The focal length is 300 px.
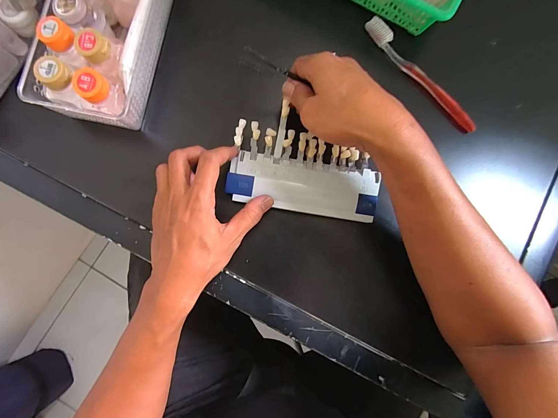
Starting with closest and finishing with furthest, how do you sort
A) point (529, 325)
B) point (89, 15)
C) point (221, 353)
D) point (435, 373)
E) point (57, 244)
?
point (529, 325) < point (89, 15) < point (435, 373) < point (221, 353) < point (57, 244)

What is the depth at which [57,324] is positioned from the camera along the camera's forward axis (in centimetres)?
97.2

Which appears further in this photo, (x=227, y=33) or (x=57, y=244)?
(x=57, y=244)

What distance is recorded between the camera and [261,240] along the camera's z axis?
0.350 metres

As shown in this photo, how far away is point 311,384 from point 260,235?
0.842ft

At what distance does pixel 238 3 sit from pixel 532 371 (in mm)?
539

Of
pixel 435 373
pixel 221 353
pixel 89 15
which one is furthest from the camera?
pixel 221 353

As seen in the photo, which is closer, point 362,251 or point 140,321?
point 140,321

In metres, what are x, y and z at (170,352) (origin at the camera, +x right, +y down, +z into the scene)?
(-0.116, 0.154, 0.310)

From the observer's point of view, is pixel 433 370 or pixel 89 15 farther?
pixel 433 370

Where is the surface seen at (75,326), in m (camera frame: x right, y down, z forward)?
(-0.692, 0.400, 0.971)

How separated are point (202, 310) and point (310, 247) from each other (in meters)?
0.211

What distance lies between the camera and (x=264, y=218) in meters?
0.348

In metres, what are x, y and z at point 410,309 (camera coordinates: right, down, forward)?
(0.163, 0.125, 0.370)

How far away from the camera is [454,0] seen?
0.340m

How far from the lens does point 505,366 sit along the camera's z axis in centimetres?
24.9

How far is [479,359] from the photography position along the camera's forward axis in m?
0.274

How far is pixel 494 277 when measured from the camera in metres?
0.257

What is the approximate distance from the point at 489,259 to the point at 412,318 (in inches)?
5.67

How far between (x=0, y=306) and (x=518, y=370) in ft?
3.603

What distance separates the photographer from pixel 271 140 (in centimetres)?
34.2

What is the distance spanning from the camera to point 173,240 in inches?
11.37

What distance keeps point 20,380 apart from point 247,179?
96.7 cm
